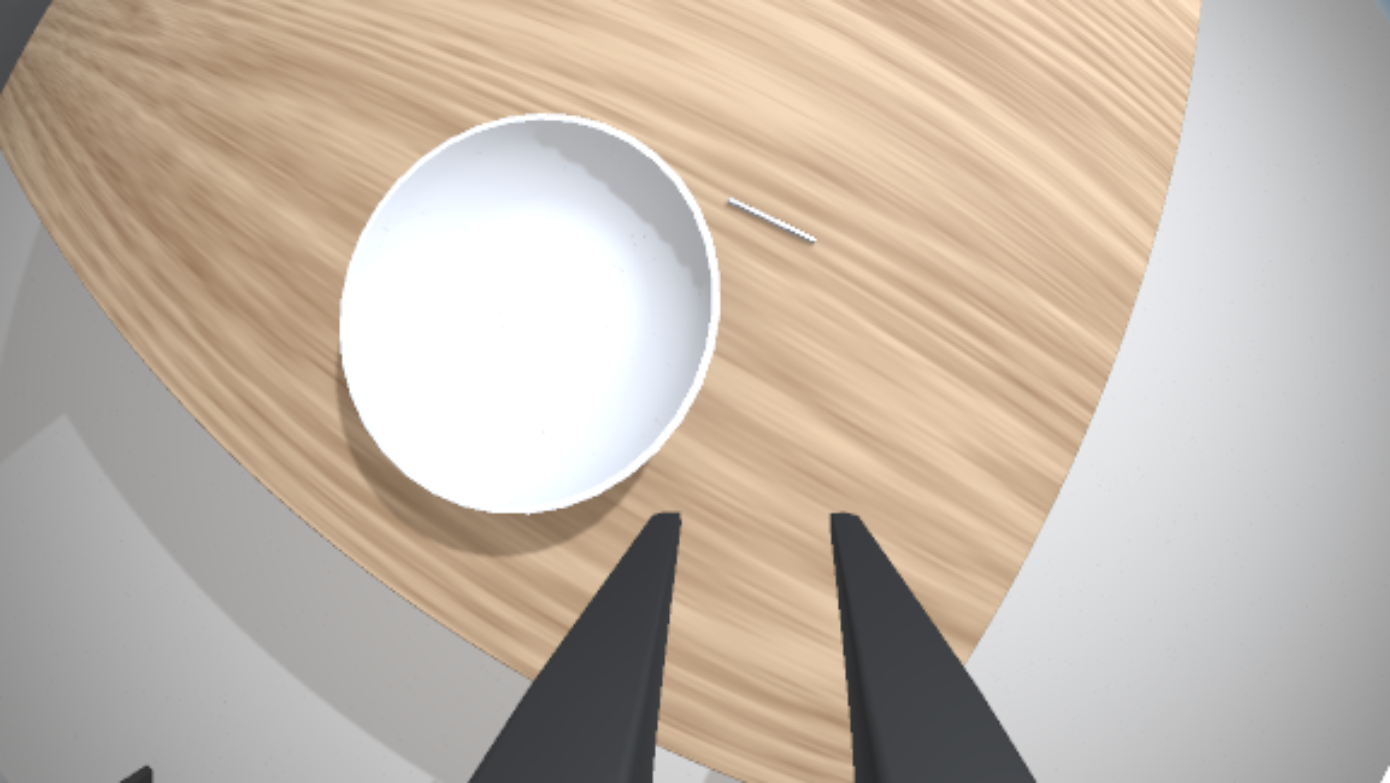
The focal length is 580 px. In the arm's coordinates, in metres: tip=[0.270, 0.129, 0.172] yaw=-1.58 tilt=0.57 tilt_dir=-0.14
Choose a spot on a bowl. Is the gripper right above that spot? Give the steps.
Bowl: pixel (528, 314)
Going straight down, the gripper lands at: (732, 470)
Offset right in the image ≈ -0.088 m
Offset up in the image ≈ 0.065 m
Image right, in the arm's axes = (cos(yaw), sin(yaw)) = (cos(-1.58), sin(-1.58)) = (-0.009, -1.000)
Image up, in the arm's axes = (-sin(yaw), cos(yaw)) = (1.000, -0.009)
Move = offset right * image right + offset up * image up = -0.088 * (-0.009, -1.000) + 0.065 * (1.000, -0.009) = (0.066, 0.087) m
Target = tip + move = (0.270, 0.129) + (0.066, 0.087) = (0.336, 0.216) m
Length of the move = sqrt(0.066^2 + 0.087^2) = 0.109 m
Lined up (within 0.02 m)? 0.109 >= 0.02, so no
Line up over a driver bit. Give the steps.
Driver bit: pixel (772, 220)
Going straight down, the gripper lands at: (732, 470)
Offset right in the image ≈ 0.016 m
Offset up in the image ≈ 0.107 m
Image right, in the arm's axes = (cos(yaw), sin(yaw)) = (cos(-1.58), sin(-1.58)) = (-0.009, -1.000)
Image up, in the arm's axes = (-sin(yaw), cos(yaw)) = (1.000, -0.009)
Move = offset right * image right + offset up * image up = 0.016 * (-0.009, -1.000) + 0.107 * (1.000, -0.009) = (0.107, -0.017) m
Target = tip + move = (0.270, 0.129) + (0.107, -0.017) = (0.377, 0.112) m
Length of the move = sqrt(0.107^2 + (-0.017)^2) = 0.108 m
Lined up before the move (within 0.02 m)? 0.108 >= 0.02, so no
